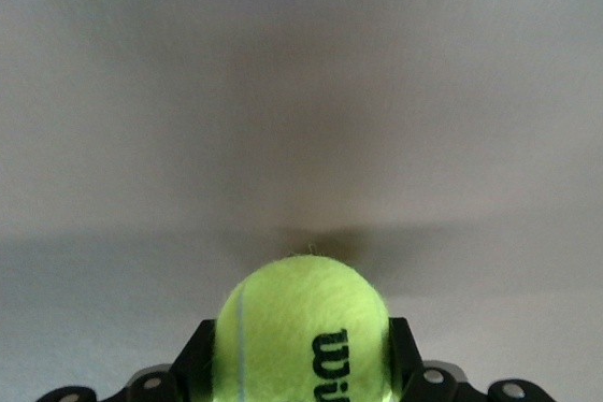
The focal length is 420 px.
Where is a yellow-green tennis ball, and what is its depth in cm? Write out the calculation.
Location: (301, 335)
Edge pixels: (214, 348), (387, 348)
Span in the image = 387 − 214 = 173 px
True span ≈ 5.5 cm
Depth = focal length × true span / span in the image = 420 × 5.5 / 173 = 13.4 cm
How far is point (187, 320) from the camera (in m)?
0.197
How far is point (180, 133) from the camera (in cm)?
15.2
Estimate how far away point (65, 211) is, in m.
0.169
